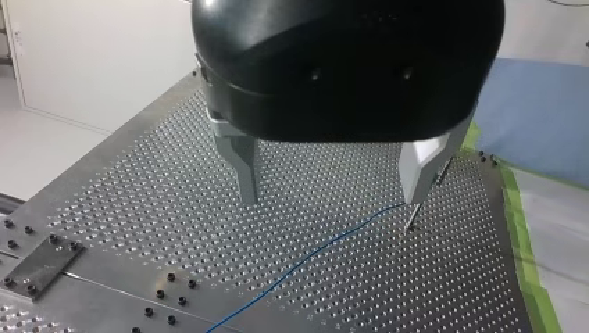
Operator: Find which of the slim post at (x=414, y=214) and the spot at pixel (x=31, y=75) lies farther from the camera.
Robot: the spot at pixel (x=31, y=75)
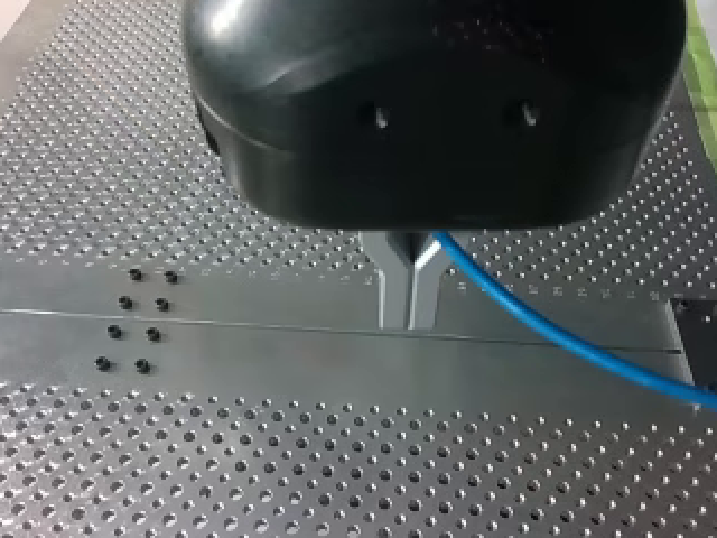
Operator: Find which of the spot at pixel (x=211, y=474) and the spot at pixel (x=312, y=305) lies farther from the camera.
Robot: the spot at pixel (x=312, y=305)
